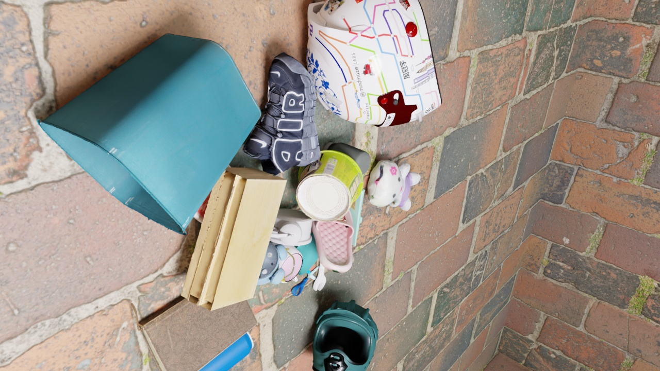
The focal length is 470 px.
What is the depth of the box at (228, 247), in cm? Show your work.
Edge pixels: (254, 169), (212, 309)
Real size across the view ~ 26.9 cm
Apparent size = sqrt((254 - 212)**2 + (309 - 169)**2) = 146 px
Distance = focal length * real size / apparent size = 470 * 26.9 / 146 = 86.6 cm
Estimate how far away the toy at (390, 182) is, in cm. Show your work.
Edge pixels: (368, 182), (419, 182)
Real size across the view ~ 14.3 cm
Apparent size = 419 - 368 = 51 px
Distance = focal length * real size / apparent size = 470 * 14.3 / 51 = 131.8 cm
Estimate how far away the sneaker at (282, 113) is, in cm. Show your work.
Edge pixels: (301, 63), (264, 171)
Real size across the view ~ 21.6 cm
Apparent size = sqrt((301 - 264)**2 + (171 - 63)**2) = 114 px
Distance = focal length * real size / apparent size = 470 * 21.6 / 114 = 89.1 cm
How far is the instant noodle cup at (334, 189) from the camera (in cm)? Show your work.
Edge pixels: (330, 149), (330, 221)
Real size across the view ~ 15.4 cm
Apparent size = 221 - 149 = 72 px
Distance = focal length * real size / apparent size = 470 * 15.4 / 72 = 100.5 cm
